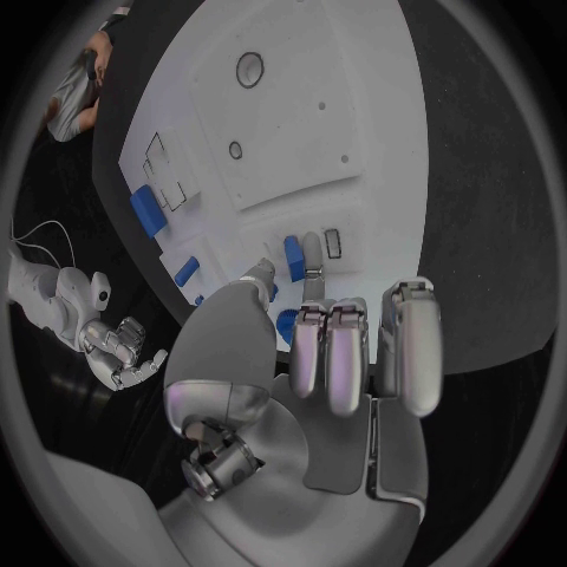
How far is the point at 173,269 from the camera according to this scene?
24.0 cm

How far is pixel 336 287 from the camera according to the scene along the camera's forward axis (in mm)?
155

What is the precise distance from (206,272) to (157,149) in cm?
13.7

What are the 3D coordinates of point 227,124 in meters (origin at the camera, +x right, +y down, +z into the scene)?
(-0.043, -0.095, 0.092)

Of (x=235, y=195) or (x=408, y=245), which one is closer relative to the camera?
(x=408, y=245)

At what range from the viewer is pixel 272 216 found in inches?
5.24

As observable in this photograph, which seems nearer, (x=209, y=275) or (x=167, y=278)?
(x=209, y=275)

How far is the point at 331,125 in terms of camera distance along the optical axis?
0.076 m

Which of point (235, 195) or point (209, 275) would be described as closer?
point (235, 195)

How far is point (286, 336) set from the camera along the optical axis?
213mm

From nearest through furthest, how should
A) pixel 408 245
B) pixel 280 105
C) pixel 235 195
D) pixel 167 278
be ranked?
pixel 280 105, pixel 408 245, pixel 235 195, pixel 167 278

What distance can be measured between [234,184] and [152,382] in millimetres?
1211

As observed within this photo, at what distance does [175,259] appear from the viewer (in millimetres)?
218

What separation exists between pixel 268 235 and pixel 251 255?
3.2cm

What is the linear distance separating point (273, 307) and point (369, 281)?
0.125 m

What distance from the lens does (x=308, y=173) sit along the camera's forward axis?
98 millimetres

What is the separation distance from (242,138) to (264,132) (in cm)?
1.8

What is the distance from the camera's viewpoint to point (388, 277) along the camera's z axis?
4.96 inches

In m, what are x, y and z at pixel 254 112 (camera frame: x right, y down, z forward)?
(-0.021, -0.092, 0.083)

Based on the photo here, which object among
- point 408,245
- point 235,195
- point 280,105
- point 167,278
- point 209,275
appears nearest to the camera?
point 280,105

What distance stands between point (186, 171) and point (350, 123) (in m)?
0.148

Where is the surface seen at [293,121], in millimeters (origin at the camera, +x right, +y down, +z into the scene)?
(5, -82, 81)

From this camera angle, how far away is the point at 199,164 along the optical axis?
0.127m
